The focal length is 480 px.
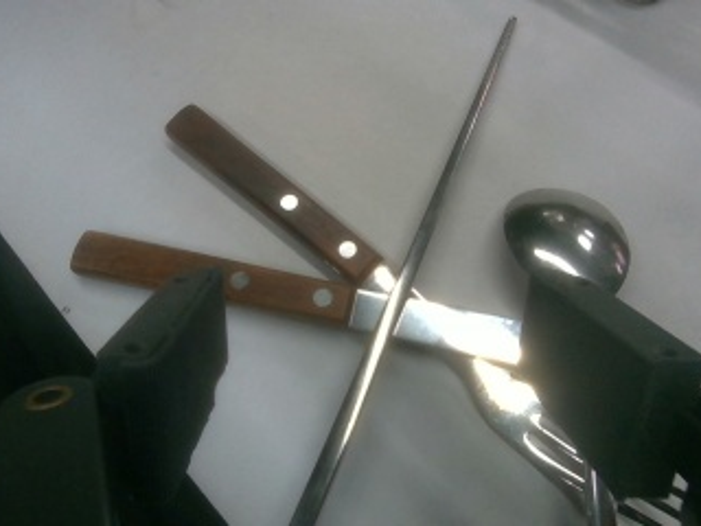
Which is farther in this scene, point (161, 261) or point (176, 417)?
point (161, 261)

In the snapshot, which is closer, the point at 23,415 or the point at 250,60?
the point at 23,415

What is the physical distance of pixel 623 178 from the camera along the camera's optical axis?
0.562 feet

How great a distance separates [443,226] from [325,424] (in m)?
0.077

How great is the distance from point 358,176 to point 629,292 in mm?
98

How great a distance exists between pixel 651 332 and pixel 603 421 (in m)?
0.016

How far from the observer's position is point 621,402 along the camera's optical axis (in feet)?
0.237

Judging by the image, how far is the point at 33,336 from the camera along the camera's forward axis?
8.20 inches

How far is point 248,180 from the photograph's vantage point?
0.546 ft

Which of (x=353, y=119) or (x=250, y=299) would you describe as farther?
(x=353, y=119)

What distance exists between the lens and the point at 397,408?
0.145 metres

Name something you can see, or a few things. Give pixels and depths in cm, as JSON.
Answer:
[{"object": "fork", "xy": [524, 428], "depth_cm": 13.9}, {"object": "shiny spoon", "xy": [568, 239], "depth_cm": 15.2}, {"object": "long thin metal chopstick", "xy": [415, 257], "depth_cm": 16.2}]

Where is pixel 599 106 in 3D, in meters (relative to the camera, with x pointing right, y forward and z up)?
(0.094, 0.183, 0.059)

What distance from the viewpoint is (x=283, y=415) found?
14.5 cm

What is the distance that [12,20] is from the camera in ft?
0.708

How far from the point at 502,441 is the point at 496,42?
154 millimetres

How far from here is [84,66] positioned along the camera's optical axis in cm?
20.3

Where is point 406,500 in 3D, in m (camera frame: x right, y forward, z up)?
(0.016, 0.136, -0.068)
